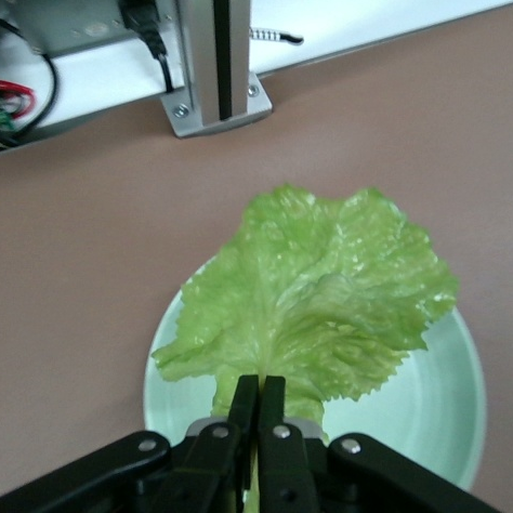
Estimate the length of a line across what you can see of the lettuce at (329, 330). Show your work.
Actual size ≈ 9.2 cm
Opposite edges: (223, 245), (387, 378)
Apparent size = √((387 - 223)² + (378 - 245)²) = 211 px
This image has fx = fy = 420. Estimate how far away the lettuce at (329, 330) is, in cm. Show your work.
Depth = focal length × actual size / apparent size = 420 × 9.2 / 211 = 18.3 cm
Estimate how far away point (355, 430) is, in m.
0.250
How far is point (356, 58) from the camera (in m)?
0.365
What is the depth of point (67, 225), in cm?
28.6
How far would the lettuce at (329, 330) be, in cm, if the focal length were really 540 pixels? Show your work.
Depth = focal length × actual size / apparent size = 540 × 9.2 / 211 = 23.5 cm
